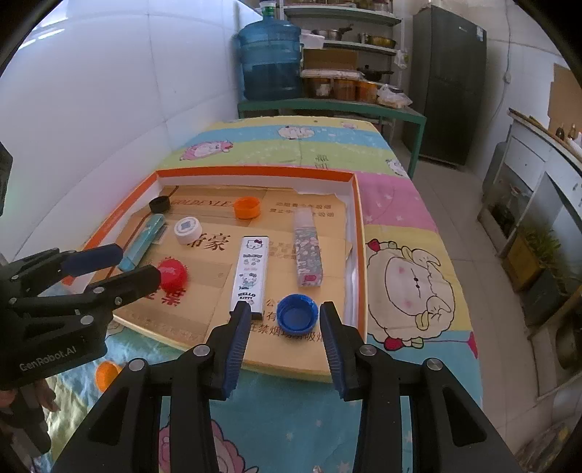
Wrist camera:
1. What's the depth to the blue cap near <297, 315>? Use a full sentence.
The blue cap near <297, 315> has a depth from the camera of 16.3 cm.
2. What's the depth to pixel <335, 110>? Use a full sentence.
Pixel <335, 110> has a depth from the camera of 77.3 cm.
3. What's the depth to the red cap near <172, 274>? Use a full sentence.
The red cap near <172, 274> has a depth from the camera of 18.2 cm.
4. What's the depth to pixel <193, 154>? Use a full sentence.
Pixel <193, 154> has a depth from the camera of 42.2 cm.
